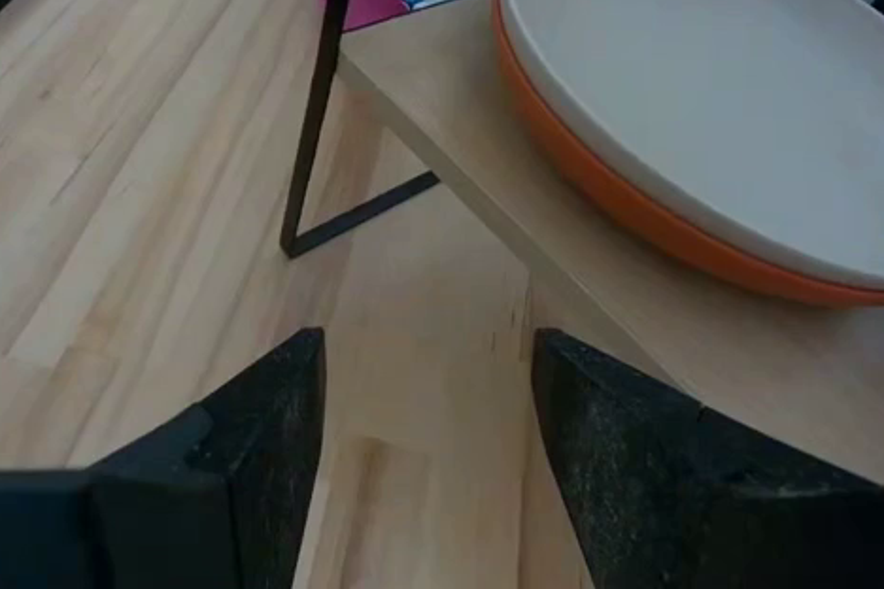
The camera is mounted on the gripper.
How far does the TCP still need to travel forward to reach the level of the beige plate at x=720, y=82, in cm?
15.7
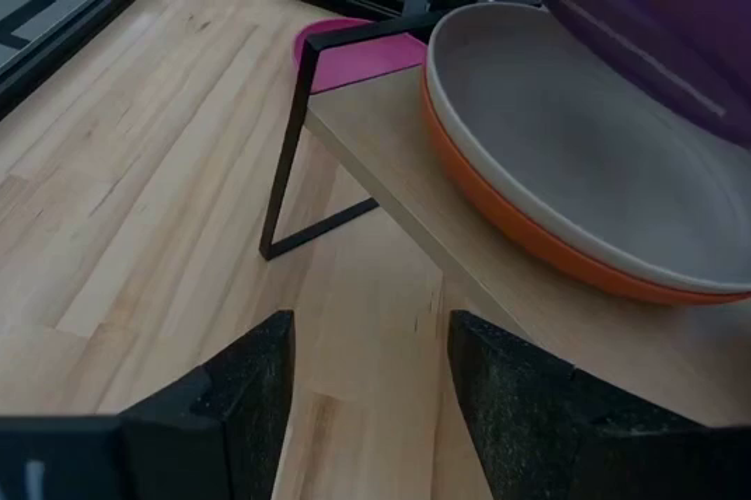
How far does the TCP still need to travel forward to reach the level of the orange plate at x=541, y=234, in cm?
7.3
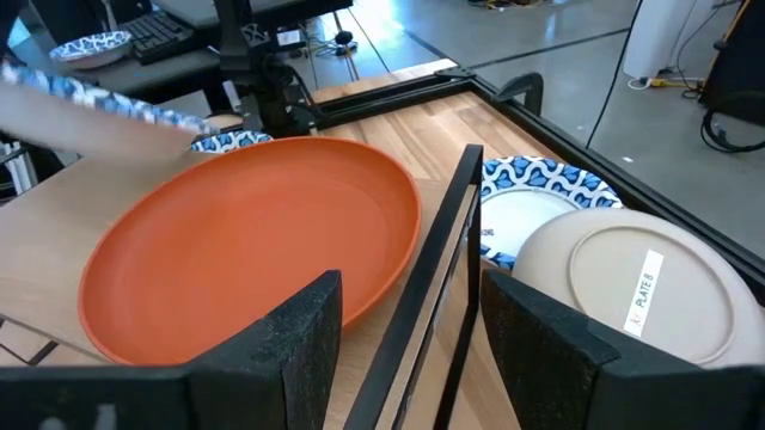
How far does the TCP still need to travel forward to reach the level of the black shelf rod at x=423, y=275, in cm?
6.3
